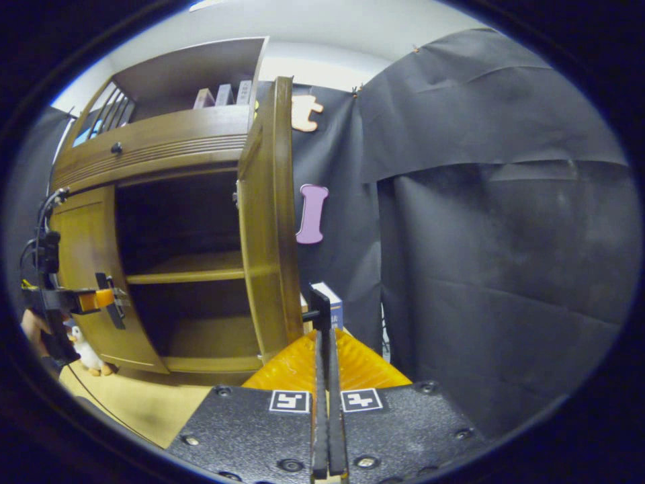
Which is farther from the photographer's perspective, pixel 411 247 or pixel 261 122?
pixel 411 247

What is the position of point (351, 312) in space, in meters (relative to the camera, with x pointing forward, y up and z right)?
(1.008, -0.394, 0.142)

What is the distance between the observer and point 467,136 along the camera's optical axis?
441mm

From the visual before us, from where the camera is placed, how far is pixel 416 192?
2.232 feet

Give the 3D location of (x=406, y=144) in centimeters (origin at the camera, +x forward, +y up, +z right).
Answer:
(67.4, 40.5, 30.6)

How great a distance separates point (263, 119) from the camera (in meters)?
0.131

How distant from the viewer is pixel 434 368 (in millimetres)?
576

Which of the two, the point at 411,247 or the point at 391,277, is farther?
the point at 391,277

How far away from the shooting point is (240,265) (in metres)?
0.427

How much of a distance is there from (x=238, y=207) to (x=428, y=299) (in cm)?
64.8

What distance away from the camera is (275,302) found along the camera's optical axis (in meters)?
0.142

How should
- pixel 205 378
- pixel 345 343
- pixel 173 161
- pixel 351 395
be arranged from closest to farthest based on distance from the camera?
pixel 351 395
pixel 345 343
pixel 173 161
pixel 205 378

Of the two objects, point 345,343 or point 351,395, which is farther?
point 345,343

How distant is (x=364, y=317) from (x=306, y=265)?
17.16 inches

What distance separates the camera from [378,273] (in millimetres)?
1004

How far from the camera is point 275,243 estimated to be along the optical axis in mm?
123

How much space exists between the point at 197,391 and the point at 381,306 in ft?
3.010

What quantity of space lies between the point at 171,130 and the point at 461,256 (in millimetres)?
781

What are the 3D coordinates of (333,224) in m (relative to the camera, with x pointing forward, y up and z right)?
(0.964, 0.088, 0.050)

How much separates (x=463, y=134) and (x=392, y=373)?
67.5 centimetres

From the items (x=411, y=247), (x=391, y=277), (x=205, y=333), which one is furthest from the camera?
(x=391, y=277)

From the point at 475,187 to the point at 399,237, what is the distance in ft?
1.315

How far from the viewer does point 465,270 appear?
0.527 meters
